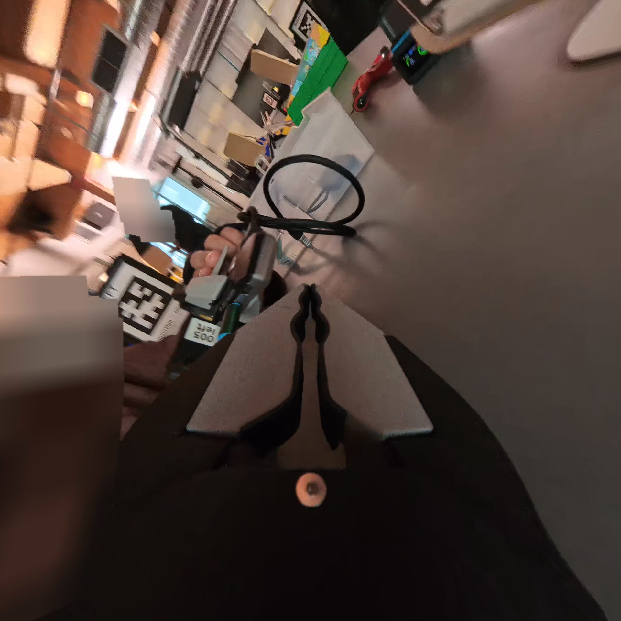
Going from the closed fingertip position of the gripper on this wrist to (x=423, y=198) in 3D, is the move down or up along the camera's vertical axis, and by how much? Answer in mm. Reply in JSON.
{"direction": "up", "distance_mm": 93}

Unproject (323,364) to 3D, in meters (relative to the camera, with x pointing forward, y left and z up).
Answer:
(0.084, -0.004, -0.017)

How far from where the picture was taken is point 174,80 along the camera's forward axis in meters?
1.358

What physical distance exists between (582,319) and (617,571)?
0.292 ft

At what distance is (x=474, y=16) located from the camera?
0.131m

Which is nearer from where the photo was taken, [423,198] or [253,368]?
[253,368]

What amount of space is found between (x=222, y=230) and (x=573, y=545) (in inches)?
12.88

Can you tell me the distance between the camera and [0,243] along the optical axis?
3.869 metres

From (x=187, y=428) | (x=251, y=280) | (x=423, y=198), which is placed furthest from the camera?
(x=423, y=198)

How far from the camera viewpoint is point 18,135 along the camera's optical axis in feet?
11.314

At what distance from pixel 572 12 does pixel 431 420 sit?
1.094ft

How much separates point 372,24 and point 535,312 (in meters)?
2.391

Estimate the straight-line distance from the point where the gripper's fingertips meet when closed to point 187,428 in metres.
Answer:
0.103

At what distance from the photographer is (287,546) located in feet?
0.140

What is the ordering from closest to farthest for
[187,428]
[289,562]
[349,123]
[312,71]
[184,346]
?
[289,562] < [187,428] < [184,346] < [349,123] < [312,71]

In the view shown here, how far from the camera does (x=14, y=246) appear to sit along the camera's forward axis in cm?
406.9

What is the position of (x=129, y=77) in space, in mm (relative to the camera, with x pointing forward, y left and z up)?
(3440, 2393, 3077)

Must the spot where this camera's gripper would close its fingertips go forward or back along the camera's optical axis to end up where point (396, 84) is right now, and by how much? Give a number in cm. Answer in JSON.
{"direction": "forward", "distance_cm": 29.5}

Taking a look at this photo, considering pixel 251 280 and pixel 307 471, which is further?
pixel 251 280

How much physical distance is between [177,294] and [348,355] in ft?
0.721

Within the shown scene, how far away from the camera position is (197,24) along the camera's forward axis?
4.755 metres

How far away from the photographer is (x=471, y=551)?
0.139 ft

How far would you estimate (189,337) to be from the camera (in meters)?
0.315

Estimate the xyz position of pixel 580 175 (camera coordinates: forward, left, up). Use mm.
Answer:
(143, -149, 74)

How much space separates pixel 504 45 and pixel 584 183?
221mm

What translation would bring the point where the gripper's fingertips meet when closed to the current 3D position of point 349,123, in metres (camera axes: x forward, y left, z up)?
(0.210, -0.054, 0.247)

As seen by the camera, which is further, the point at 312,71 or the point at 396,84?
the point at 312,71
